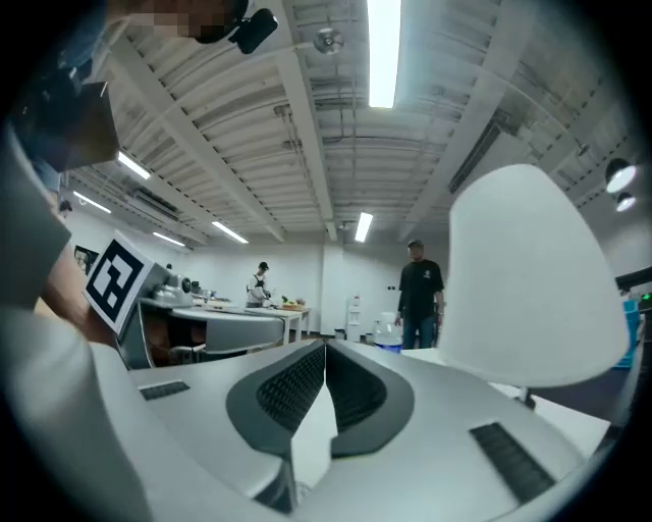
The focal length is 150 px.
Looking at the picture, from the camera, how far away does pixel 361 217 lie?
98.68 inches

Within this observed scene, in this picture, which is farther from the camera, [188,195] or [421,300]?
[188,195]

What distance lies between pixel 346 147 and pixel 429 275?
1895 millimetres

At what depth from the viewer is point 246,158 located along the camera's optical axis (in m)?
1.949

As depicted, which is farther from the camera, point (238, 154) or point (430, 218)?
point (430, 218)

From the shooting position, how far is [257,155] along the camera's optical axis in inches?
75.43

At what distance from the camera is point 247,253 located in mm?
4487

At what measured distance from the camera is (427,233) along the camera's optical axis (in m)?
3.923

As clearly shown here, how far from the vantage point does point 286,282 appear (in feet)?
13.739

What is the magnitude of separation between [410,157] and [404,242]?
2.609 meters

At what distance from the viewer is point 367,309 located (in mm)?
3742

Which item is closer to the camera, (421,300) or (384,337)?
(384,337)

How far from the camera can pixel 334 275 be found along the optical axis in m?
3.933

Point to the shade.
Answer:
[529,285]

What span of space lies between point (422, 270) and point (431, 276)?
115mm

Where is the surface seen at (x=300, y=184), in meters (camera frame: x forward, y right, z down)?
(2.545, -0.430, -1.344)

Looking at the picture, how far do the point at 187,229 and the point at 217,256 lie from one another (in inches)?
52.76

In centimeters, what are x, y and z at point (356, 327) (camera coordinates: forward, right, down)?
(332.9, 73.2, 156.8)
